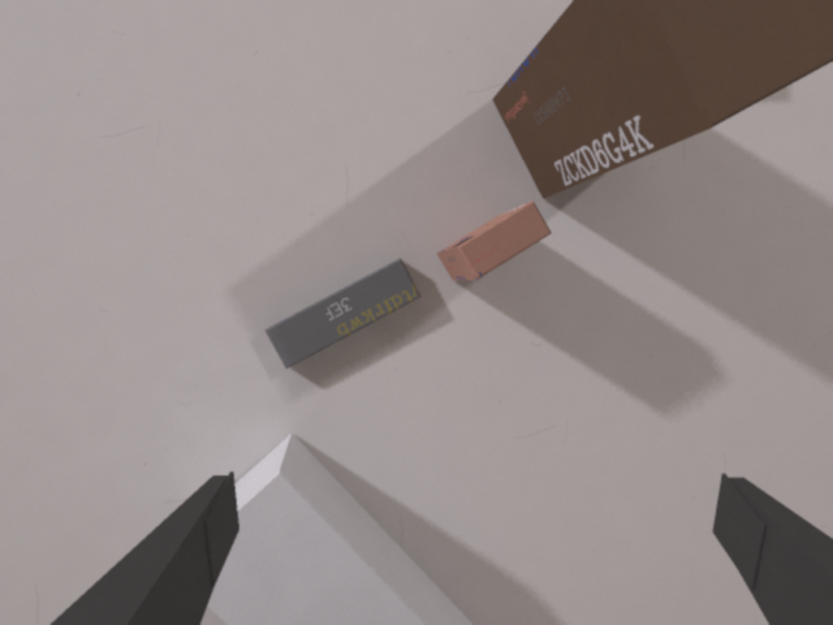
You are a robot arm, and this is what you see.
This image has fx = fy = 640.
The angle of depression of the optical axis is 83°.
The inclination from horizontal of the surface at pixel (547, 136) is 90°.
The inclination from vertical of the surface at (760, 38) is 90°.
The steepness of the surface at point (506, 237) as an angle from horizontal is 0°.
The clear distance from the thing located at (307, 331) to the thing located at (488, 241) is 15mm.
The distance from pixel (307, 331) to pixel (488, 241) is 85mm.
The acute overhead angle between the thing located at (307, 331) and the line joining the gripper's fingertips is 28°.
